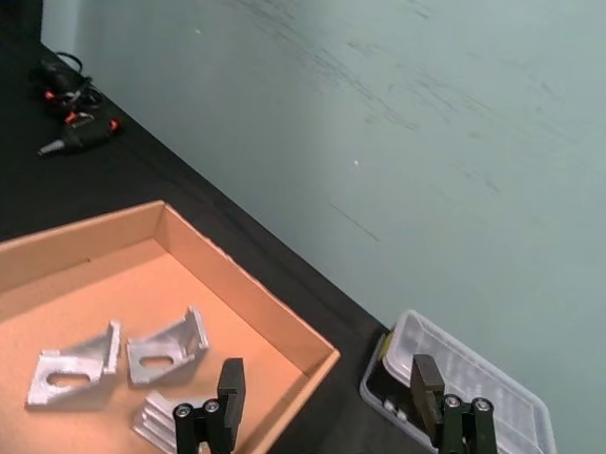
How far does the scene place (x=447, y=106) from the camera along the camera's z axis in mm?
603

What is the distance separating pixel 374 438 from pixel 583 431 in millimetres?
507

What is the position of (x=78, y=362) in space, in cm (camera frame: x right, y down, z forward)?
(-13.6, 8.2, 24.6)

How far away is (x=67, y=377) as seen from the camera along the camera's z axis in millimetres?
243

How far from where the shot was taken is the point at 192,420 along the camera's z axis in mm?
131

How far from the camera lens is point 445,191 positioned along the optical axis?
636 millimetres

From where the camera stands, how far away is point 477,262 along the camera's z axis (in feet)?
2.10

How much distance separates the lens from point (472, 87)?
580 millimetres

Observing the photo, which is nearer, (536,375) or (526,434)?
(526,434)

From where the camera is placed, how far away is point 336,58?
663 mm

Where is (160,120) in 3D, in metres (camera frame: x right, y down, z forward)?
(-0.306, -0.230, 0.886)

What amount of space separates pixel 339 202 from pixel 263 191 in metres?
0.16

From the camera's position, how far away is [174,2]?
0.79 m

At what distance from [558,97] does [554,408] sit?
0.47 metres

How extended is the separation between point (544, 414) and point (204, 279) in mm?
323

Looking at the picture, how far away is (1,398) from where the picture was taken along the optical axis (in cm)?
21.9

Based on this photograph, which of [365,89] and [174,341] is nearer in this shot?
[174,341]

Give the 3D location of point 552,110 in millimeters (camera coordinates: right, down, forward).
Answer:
(325, -152, 541)

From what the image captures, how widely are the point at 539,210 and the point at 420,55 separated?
0.913 ft

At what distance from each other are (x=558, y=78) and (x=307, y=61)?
36.5 centimetres

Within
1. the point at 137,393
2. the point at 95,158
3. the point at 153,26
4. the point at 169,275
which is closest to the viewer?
the point at 137,393

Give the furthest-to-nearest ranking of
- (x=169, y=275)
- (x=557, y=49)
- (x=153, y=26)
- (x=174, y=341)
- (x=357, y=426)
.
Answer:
(x=153, y=26), (x=557, y=49), (x=169, y=275), (x=357, y=426), (x=174, y=341)

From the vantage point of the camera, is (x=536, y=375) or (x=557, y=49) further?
(x=536, y=375)
